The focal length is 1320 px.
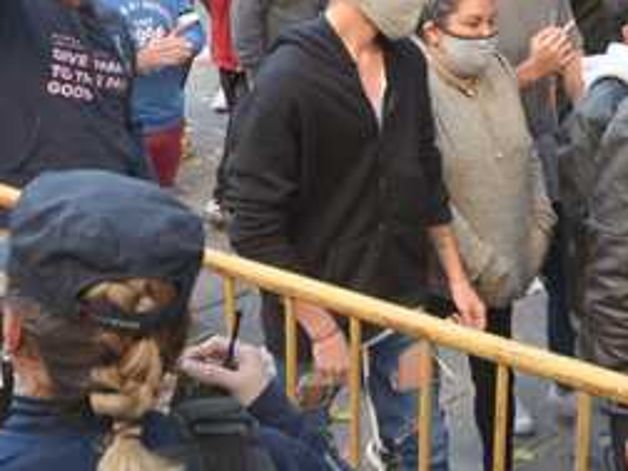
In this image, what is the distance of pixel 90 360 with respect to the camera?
1.57 metres

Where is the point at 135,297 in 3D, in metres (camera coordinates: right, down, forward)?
(-0.20, 0.07, 1.57)

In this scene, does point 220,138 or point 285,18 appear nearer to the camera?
point 285,18

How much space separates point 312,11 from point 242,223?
306 cm

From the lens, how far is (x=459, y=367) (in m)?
5.31

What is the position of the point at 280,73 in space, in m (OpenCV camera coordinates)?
(-0.07, -0.41, 3.42)

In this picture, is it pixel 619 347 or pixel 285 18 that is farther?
pixel 285 18

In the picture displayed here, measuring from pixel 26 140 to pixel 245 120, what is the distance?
3.37 ft

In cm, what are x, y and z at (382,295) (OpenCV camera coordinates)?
(20, 16, 363)

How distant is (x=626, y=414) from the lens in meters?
2.97

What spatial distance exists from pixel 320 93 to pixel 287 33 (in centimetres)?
22

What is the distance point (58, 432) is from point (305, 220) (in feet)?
6.48

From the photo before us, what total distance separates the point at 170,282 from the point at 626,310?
1.54 metres

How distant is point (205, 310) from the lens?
19.4ft

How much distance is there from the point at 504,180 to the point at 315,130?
2.20 ft

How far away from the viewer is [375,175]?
3.52m

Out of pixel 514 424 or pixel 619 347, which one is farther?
pixel 514 424

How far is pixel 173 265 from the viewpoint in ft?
5.21

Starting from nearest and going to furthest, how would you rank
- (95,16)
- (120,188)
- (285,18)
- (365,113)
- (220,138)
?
(120,188) → (365,113) → (95,16) → (285,18) → (220,138)

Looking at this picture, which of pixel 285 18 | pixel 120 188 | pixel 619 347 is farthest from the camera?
pixel 285 18

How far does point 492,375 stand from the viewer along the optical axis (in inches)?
155

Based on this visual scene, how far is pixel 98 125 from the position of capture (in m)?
4.32

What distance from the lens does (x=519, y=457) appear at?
15.1ft
